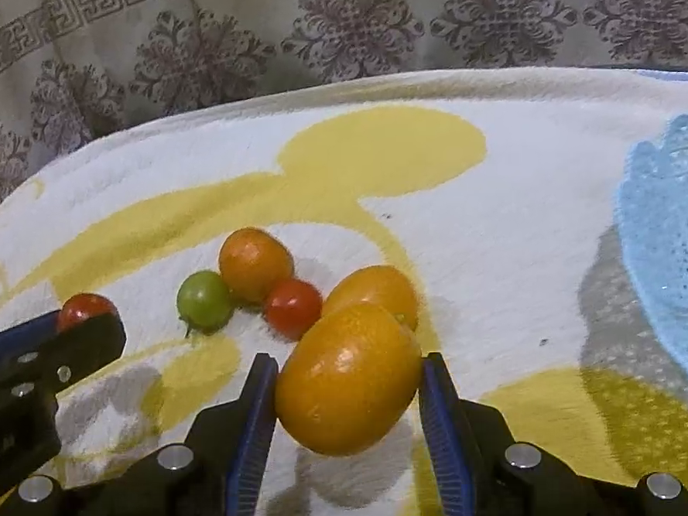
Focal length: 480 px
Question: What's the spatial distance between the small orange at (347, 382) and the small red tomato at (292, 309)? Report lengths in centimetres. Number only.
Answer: 10.6

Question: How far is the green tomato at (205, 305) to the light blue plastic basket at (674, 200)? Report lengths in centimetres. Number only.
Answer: 23.1

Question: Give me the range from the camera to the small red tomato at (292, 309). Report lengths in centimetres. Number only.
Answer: 20.9

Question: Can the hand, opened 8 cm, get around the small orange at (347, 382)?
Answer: Yes.

